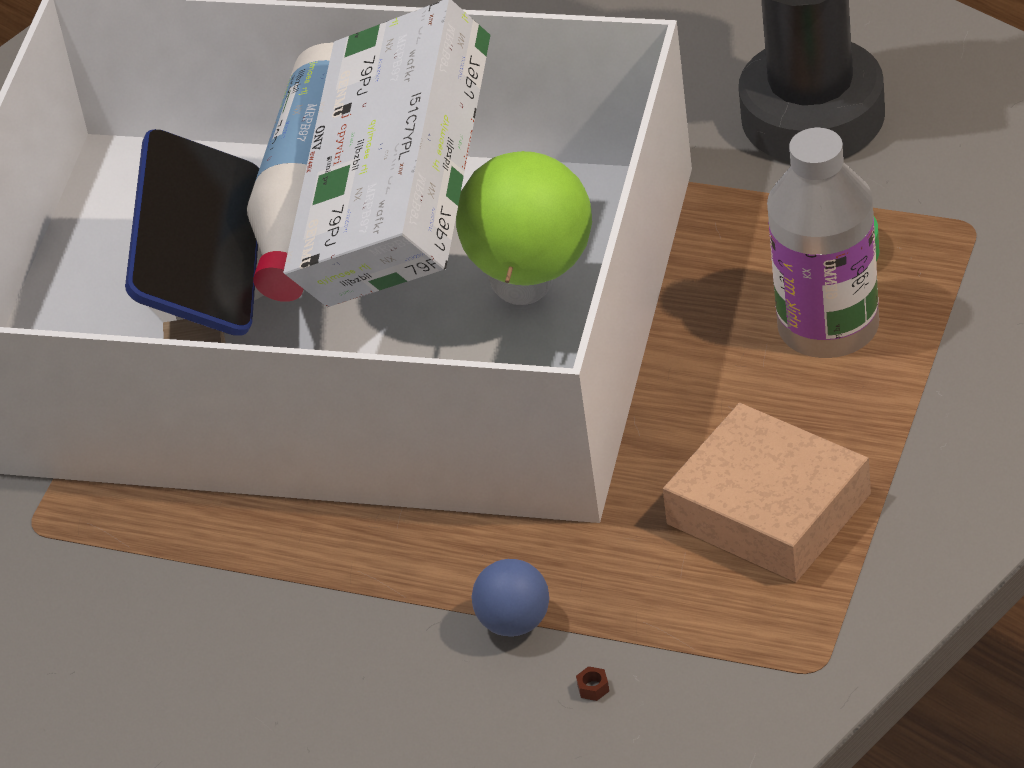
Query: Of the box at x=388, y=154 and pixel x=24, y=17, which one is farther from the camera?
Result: pixel x=24, y=17
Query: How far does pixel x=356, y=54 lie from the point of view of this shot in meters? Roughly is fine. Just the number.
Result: 2.2
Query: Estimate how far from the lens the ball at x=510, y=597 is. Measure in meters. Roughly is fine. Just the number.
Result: 2.0
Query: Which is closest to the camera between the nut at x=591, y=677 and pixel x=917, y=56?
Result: nut at x=591, y=677
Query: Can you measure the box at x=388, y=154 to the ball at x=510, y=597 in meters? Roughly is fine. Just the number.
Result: 0.3
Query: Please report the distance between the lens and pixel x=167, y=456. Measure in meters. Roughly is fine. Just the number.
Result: 2.1
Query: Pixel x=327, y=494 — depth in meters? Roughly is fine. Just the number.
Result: 2.1
